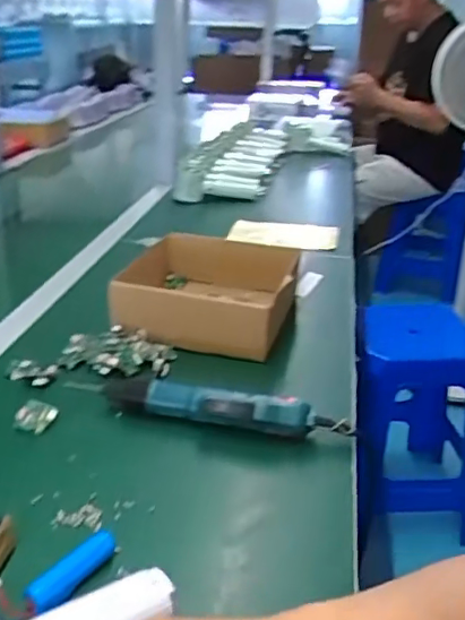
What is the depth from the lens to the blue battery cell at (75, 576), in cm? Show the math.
Opposite edges: (31, 605), (115, 539)
True span across the line of sight ≈ 7.2 cm
Span in pixels = √((115 − 31)² + (605 − 539)²) = 107 px
Focal length ≈ 630 px
Distance = focal length × true span / span in pixels = 630 × 7.2 / 107 = 42.4 cm
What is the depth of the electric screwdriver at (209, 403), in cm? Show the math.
Opposite edges: (64, 386), (353, 426)
True span across the line of sight ≈ 27.4 cm
Span in pixels = √((353 − 64)² + (426 − 386)²) = 292 px
Distance = focal length × true span / span in pixels = 630 × 27.4 / 292 = 59.1 cm
